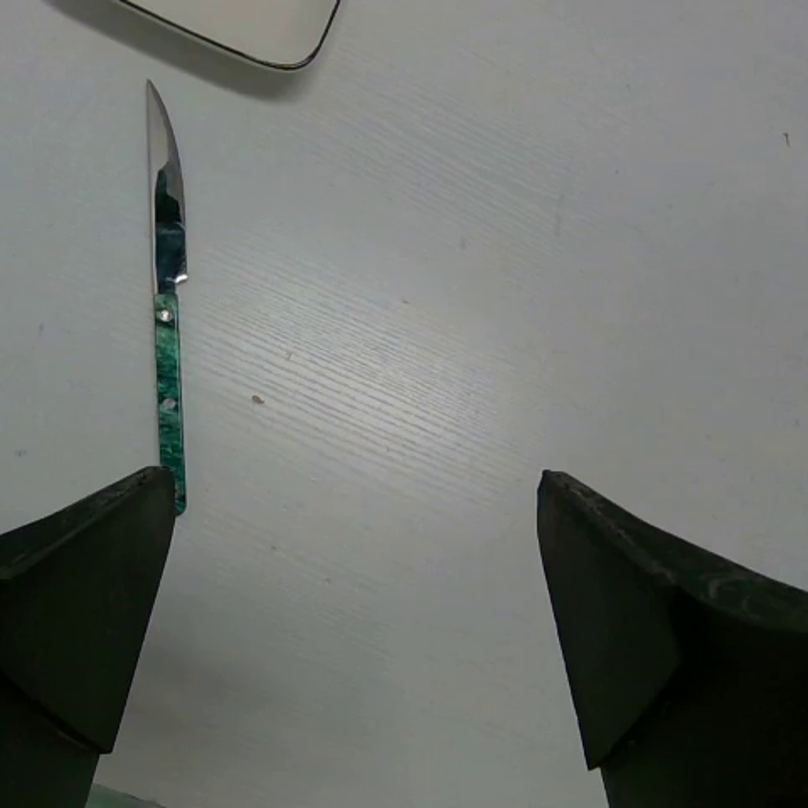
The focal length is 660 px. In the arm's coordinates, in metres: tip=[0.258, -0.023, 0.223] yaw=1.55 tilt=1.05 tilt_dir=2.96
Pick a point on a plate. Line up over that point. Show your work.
Plate: pixel (278, 34)
Going straight down, the gripper lands at: (261, 494)
Error right in the picture ≈ 0.001 m
Error up in the picture ≈ 0.263 m
Picture right, in the arm's axes = (cos(yaw), sin(yaw)) = (cos(1.55), sin(1.55)) = (0.021, 1.000)
Picture up, in the arm's axes = (-sin(yaw), cos(yaw)) = (-1.000, 0.021)
Move = error right · picture right + error up · picture up = 0.001 · (0.021, 1.000) + 0.263 · (-1.000, 0.021) = (-0.263, 0.007) m
New position = tip + move = (0.258, -0.023) + (-0.263, 0.007) = (-0.005, -0.016) m
Length of the move = √((-0.263)² + 0.007²) = 0.263 m
Lined up to begin with (within 0.02 m)? 0.263 ≥ 0.02, so no
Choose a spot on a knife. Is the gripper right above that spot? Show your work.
Knife: pixel (165, 177)
Going straight down, the gripper lands at: (261, 494)
Error right in the picture ≈ -0.058 m
Error up in the picture ≈ 0.171 m
Picture right, in the arm's axes = (cos(yaw), sin(yaw)) = (cos(1.55), sin(1.55)) = (0.021, 1.000)
Picture up, in the arm's axes = (-sin(yaw), cos(yaw)) = (-1.000, 0.021)
Move = error right · picture right + error up · picture up = -0.058 · (0.021, 1.000) + 0.171 · (-1.000, 0.021) = (-0.172, -0.054) m
New position = tip + move = (0.258, -0.023) + (-0.172, -0.054) = (0.086, -0.077) m
Length of the move = √((-0.172)² + (-0.054)²) = 0.180 m
Lined up (within 0.02 m)? 0.180 ≥ 0.02, so no
